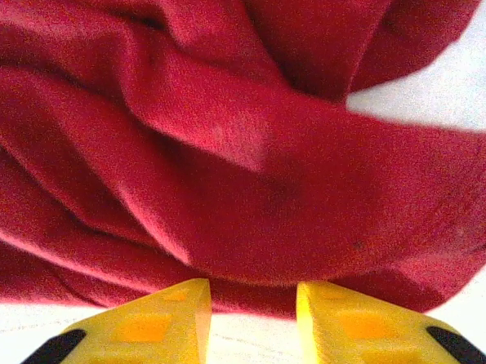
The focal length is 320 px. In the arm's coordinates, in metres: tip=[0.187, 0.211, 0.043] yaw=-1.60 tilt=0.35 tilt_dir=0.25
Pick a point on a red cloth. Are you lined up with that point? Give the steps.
Red cloth: pixel (227, 82)
Spot straight below the gripper: (256, 278)
Error right in the image: about -0.004 m
Error up in the image: about 0.059 m
Image right, in the arm's axes = (cos(yaw), sin(yaw)) = (cos(-1.60), sin(-1.60)) = (-0.029, -1.000)
Image up, in the arm's axes = (-sin(yaw), cos(yaw)) = (1.000, -0.029)
Move = error right * image right + error up * image up = -0.004 * (-0.029, -1.000) + 0.059 * (1.000, -0.029) = (0.059, 0.002) m
Goal = tip + move = (0.187, 0.211) + (0.059, 0.002) = (0.246, 0.213) m
Distance to move = sqrt(0.059^2 + 0.002^2) = 0.059 m
Lined up (within 0.02 m)? 0.059 >= 0.02, so no
